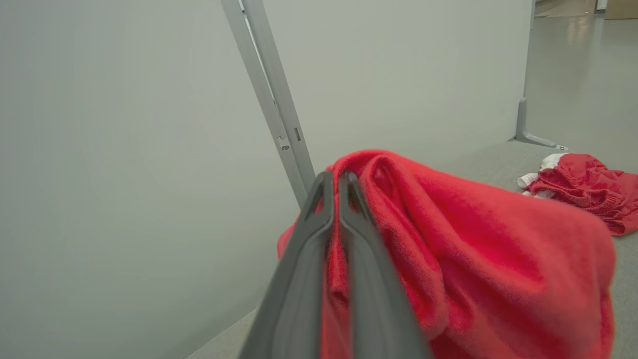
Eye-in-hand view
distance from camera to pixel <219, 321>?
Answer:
62.4 centimeters
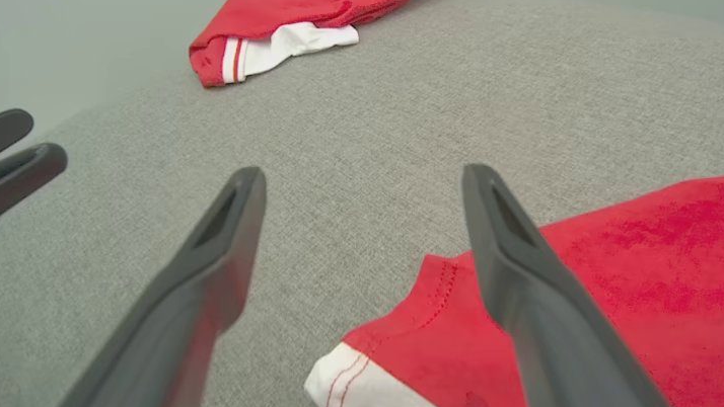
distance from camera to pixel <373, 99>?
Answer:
31.1 centimeters
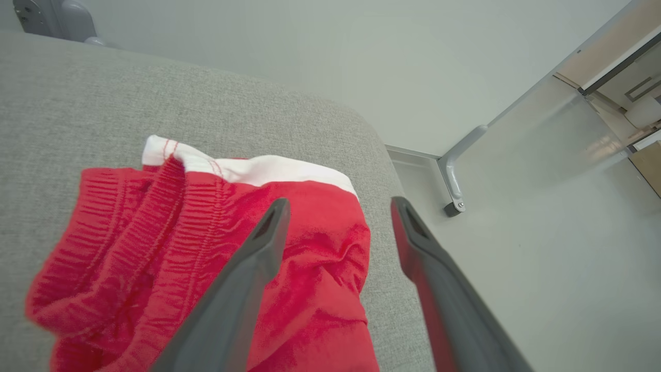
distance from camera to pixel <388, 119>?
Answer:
67.1 centimeters
